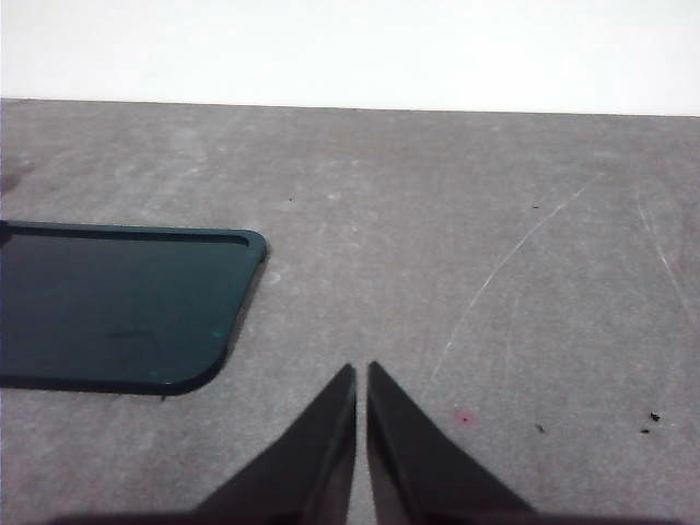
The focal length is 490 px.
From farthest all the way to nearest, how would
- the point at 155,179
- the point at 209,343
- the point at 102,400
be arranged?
the point at 155,179 → the point at 209,343 → the point at 102,400

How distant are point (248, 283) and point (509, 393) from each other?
0.590 feet

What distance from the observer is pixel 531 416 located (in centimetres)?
25.4

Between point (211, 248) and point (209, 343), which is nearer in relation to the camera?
point (209, 343)

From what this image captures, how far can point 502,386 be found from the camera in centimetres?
27.1

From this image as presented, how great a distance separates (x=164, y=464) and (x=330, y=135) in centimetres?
45.4

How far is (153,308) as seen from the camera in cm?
31.7

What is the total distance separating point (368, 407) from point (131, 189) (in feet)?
1.418

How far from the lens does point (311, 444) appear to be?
0.084 metres

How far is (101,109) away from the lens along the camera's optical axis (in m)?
0.672

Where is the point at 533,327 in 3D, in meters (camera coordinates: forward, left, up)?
(0.312, -0.110, -0.042)

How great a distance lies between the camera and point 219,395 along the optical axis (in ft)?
0.863

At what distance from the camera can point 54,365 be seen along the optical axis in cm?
27.4

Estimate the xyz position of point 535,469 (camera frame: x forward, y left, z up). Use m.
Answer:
(0.229, -0.081, -0.096)

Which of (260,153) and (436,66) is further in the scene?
(436,66)

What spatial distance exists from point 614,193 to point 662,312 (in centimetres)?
18.8

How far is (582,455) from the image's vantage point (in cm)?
23.6
